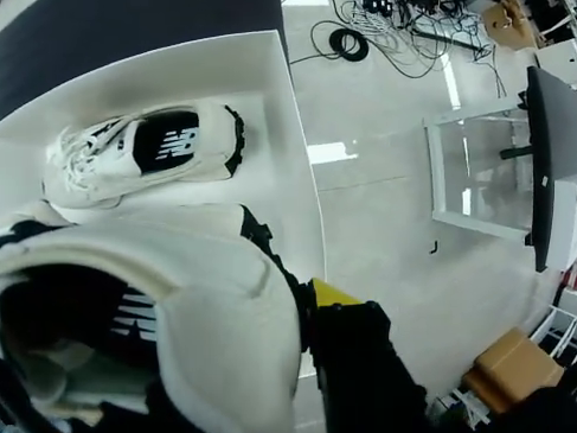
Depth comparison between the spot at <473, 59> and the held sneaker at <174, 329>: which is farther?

spot at <473, 59>

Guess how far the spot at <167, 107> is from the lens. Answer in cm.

19.9

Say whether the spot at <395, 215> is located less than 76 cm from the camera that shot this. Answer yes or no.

no

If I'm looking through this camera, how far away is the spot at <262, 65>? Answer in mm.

211

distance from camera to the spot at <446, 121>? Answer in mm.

960

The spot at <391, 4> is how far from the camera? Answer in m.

0.946

